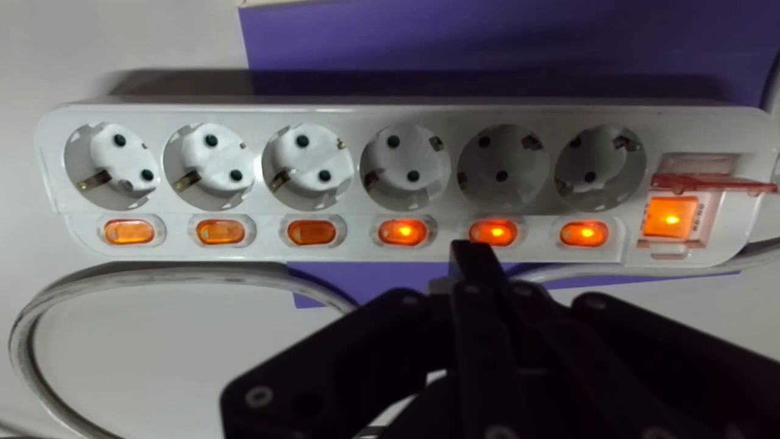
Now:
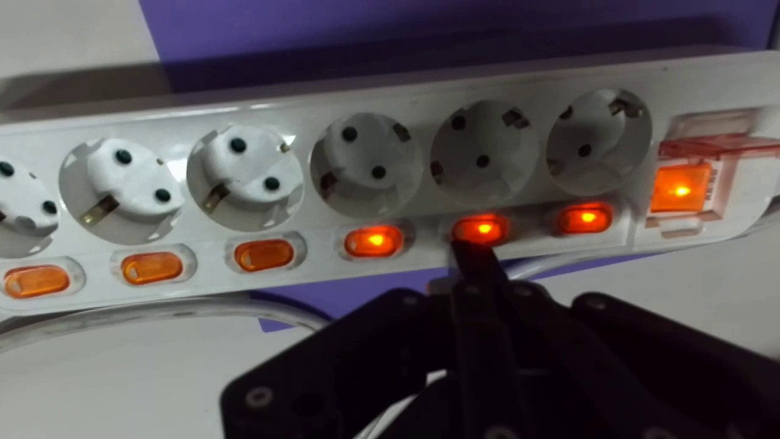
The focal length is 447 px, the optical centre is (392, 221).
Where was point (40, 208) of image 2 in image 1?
[139, 175]
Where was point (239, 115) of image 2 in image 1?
[309, 115]
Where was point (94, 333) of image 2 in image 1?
[155, 289]
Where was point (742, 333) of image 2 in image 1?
hidden
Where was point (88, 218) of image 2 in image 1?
[178, 185]
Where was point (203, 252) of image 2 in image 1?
[263, 224]
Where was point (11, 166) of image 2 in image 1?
[124, 138]
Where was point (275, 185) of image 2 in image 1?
[327, 177]
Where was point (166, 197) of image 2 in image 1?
[238, 177]
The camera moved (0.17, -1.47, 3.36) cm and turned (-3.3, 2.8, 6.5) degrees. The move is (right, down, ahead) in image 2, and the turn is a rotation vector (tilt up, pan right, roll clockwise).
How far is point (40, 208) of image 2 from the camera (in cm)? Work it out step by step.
Match in image 1: (139, 175)
Lens distortion: small
Without the rotation = (139, 175) rotated by (3.3, -2.8, -6.5) degrees = (102, 178)
Disparity in x = 102 − 40 = 62 px
Pixels from centre = 102 − 392 = -290 px
Depth = (focal length × move right − pixels from centre × move ahead) ÷ disparity = (447 × 0.17 − (-290) × 3.36) ÷ 62 = (75.99 − (-974.4)) ÷ 62 = 1050.39 ÷ 62 = 16.9 cm
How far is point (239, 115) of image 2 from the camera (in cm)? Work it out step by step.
Match in image 1: (309, 115)
Lens distortion: small
Without the rotation = (309, 115) rotated by (3.3, -2.8, -6.5) degrees = (271, 98)
Disparity in x = 271 − 239 = 32 px
Pixels from centre = 271 − 392 = -121 px
Depth = (focal length × move right − pixels from centre × move ahead) ÷ disparity = (447 × 0.17 − (-121) × 3.36) ÷ 32 = (75.99 − (-406.56)) ÷ 32 = 482.55 ÷ 32 = 15.1 cm
